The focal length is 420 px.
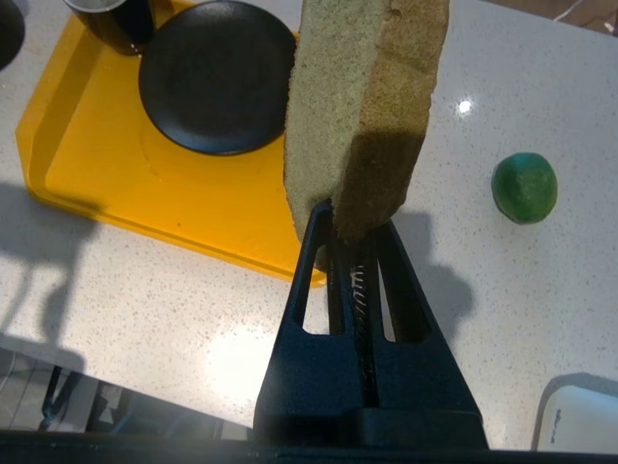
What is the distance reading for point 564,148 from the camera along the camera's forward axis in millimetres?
495

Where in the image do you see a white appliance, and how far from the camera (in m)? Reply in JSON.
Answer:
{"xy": [615, 419], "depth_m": 0.387}

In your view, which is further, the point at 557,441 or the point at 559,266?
the point at 559,266

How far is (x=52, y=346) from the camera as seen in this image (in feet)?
1.50

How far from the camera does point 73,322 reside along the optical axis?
18.15 inches

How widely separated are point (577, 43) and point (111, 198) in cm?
59.5

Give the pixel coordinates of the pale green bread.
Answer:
[360,109]

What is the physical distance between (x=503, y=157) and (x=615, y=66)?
18.3 cm

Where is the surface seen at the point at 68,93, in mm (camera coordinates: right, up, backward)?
(-296, 170, -508)

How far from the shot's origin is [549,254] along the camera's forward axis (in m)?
0.47

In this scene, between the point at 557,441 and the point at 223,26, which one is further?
the point at 223,26

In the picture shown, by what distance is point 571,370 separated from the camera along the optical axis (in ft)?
1.48

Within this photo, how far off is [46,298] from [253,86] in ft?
1.10

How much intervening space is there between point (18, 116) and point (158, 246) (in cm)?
23.5

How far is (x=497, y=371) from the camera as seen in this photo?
44.2 cm

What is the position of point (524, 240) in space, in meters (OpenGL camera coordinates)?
(0.245, -0.009, -0.472)

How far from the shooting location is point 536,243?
18.73 inches

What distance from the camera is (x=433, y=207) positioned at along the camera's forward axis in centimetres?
48.6

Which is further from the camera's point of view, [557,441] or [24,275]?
[24,275]
